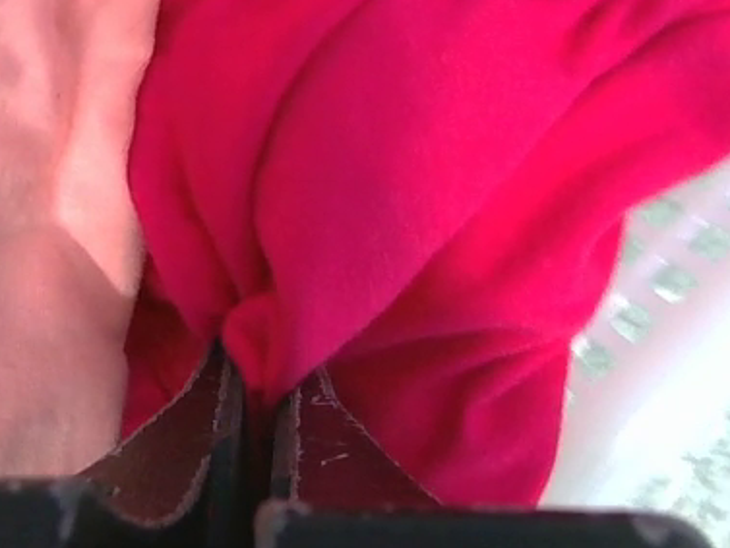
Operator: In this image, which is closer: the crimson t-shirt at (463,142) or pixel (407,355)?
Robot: The crimson t-shirt at (463,142)
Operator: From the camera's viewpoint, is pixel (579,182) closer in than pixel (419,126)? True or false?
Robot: False
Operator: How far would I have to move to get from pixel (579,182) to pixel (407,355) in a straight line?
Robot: 4.4 centimetres
